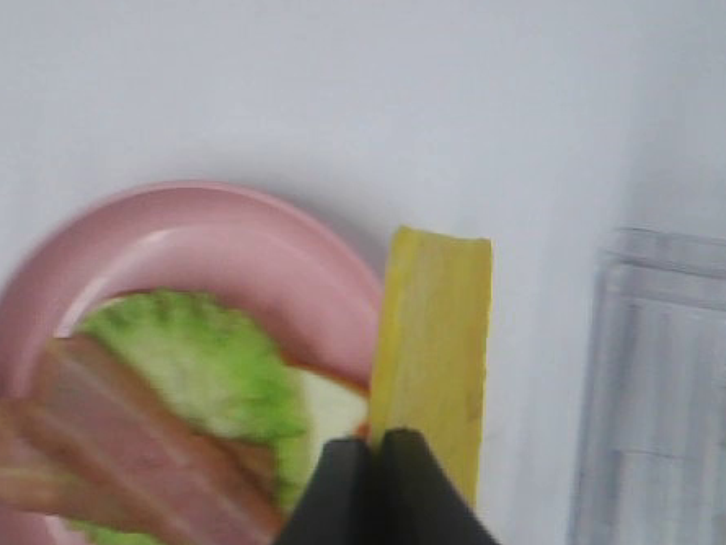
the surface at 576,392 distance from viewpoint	31.8 cm
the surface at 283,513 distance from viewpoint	30.9 cm
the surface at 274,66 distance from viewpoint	36.2 cm
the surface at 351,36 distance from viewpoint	35.6 cm
